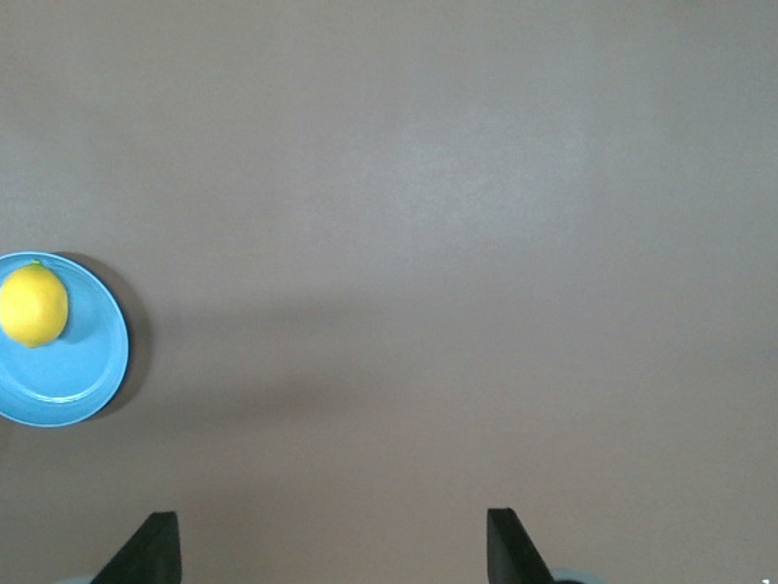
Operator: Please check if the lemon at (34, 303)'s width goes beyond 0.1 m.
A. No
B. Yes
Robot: A.
